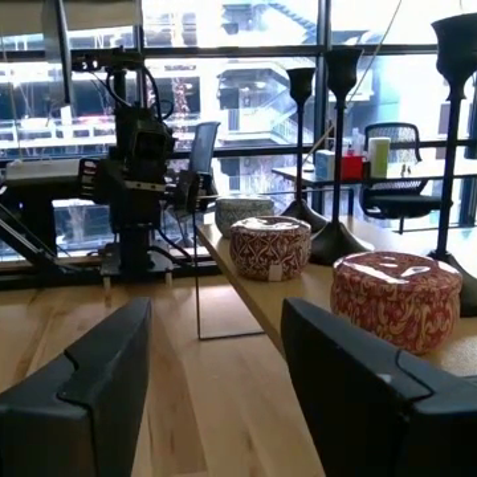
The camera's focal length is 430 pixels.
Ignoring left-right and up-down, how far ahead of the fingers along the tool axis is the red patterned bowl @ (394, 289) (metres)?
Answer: 0.091 metres.
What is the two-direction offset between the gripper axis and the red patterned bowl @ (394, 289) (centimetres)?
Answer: 9.1 centimetres to the right, 4.0 centimetres down.
